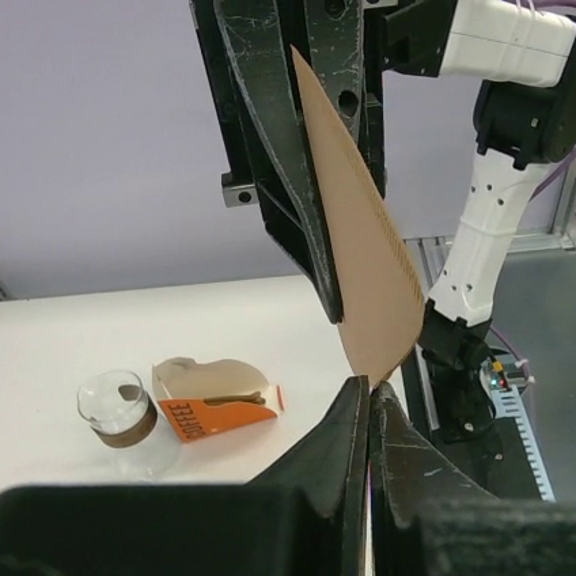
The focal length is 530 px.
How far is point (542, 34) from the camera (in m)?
0.419
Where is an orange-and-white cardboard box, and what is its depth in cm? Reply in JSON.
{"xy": [213, 397], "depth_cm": 64.4}
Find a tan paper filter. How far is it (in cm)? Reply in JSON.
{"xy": [382, 298], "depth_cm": 15.1}
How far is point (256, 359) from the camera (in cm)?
80.0
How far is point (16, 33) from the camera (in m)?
0.665
